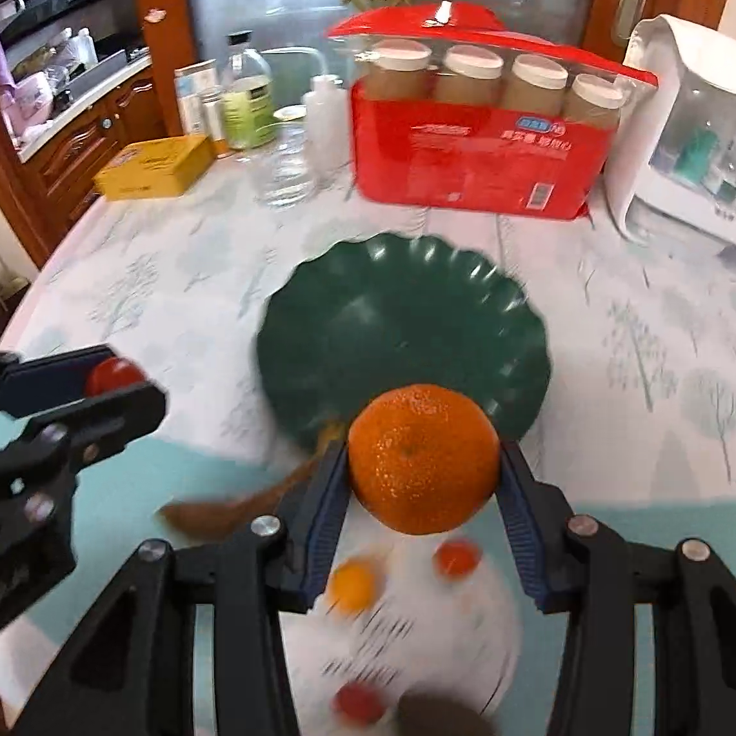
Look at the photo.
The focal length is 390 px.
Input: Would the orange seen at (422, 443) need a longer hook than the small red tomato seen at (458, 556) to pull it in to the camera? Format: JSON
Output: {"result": "no"}
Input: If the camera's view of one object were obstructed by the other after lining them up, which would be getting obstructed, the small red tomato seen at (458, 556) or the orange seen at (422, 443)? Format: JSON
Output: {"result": "the small red tomato"}
